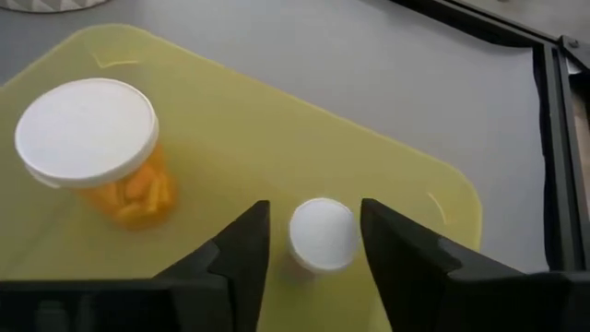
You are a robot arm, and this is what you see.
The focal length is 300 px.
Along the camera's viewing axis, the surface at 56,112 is 113 mm out.
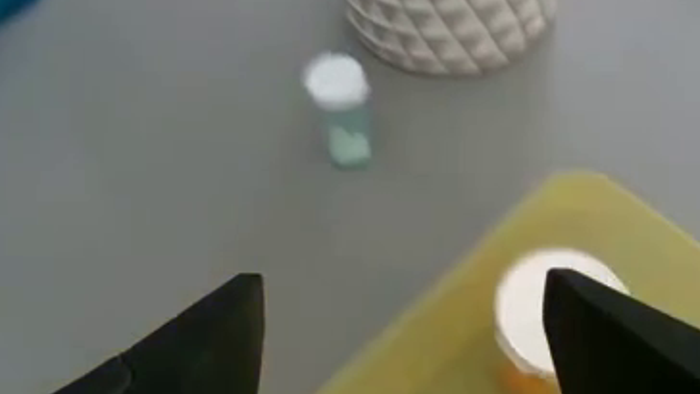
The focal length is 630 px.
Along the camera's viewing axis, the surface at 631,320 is 86 mm out.
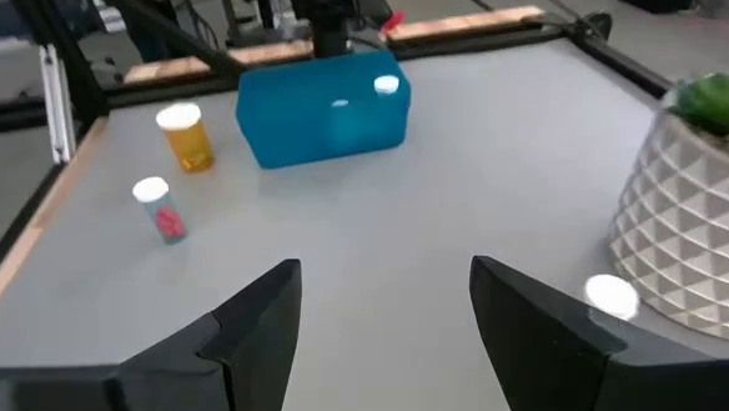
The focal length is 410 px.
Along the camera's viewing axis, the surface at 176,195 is 425 mm out.
